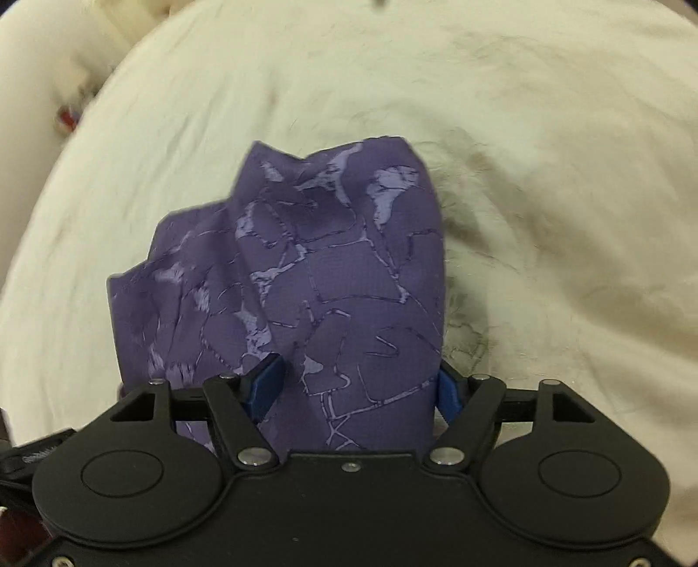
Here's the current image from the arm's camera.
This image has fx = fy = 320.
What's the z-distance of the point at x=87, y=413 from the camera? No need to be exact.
25 cm or so.

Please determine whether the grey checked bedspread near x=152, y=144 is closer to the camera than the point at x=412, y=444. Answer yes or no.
This photo doesn't show any grey checked bedspread.

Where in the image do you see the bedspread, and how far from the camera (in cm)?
x=545, y=175, 16 cm

